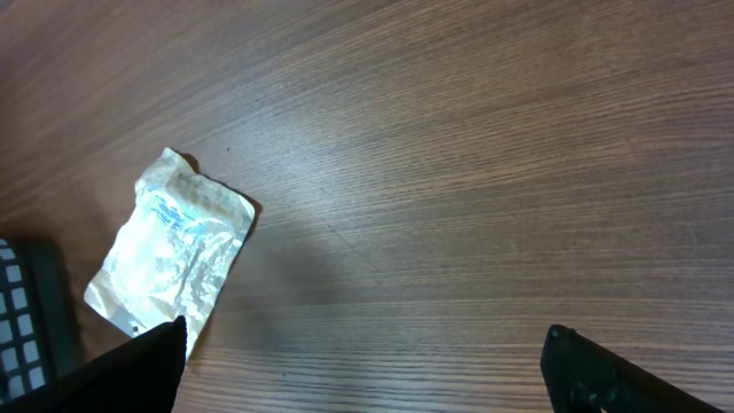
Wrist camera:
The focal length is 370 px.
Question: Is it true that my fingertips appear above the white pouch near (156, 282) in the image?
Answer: No.

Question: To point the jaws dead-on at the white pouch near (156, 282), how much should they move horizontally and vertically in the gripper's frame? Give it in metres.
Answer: Left 0.224 meters, then down 0.169 meters.

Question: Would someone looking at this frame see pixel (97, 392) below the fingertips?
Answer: Yes.

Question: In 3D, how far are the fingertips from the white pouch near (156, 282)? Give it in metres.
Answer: 0.378 meters.

